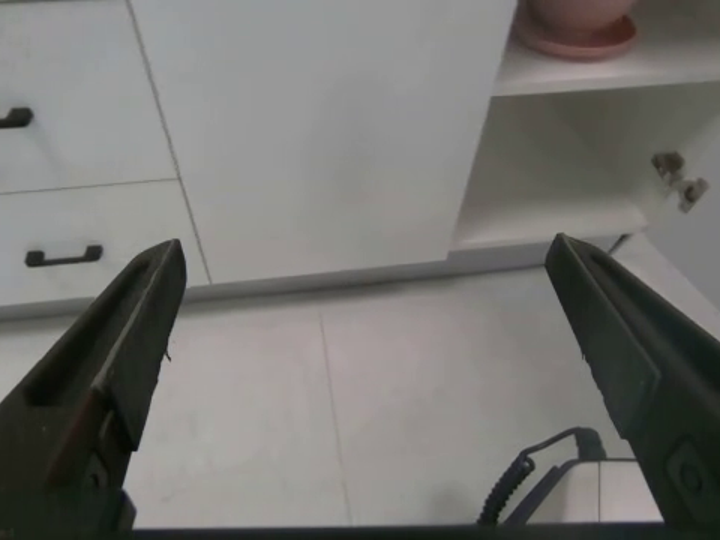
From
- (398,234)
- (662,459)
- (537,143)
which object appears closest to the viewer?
(662,459)

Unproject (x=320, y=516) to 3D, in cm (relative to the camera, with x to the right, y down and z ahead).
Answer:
(-5.6, 34.2, 67.2)

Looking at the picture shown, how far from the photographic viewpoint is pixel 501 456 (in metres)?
0.745

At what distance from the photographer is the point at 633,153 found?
0.909 m

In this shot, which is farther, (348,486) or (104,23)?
(348,486)

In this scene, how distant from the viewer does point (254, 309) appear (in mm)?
883

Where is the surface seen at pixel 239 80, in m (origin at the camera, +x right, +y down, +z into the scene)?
(-0.133, -0.207, 0.533)

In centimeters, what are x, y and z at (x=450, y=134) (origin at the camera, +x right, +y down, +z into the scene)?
(11.6, -17.6, 64.9)

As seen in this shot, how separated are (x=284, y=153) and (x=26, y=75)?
0.285 m

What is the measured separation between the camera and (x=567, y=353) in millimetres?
877

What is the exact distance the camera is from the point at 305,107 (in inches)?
22.64

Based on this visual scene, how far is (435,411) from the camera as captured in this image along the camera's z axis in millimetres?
785

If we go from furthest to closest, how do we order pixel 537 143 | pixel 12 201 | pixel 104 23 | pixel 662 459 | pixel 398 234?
pixel 537 143 > pixel 398 234 > pixel 12 201 > pixel 104 23 > pixel 662 459

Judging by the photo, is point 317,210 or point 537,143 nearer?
point 317,210

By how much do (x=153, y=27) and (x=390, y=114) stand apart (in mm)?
279

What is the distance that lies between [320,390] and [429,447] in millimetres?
191

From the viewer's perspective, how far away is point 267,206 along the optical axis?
68.0cm

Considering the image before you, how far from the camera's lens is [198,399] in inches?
30.21

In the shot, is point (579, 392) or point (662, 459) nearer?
point (662, 459)

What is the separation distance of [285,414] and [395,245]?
0.319m

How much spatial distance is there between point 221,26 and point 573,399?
2.452ft

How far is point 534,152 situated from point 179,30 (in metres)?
0.752

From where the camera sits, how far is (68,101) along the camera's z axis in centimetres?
51.1
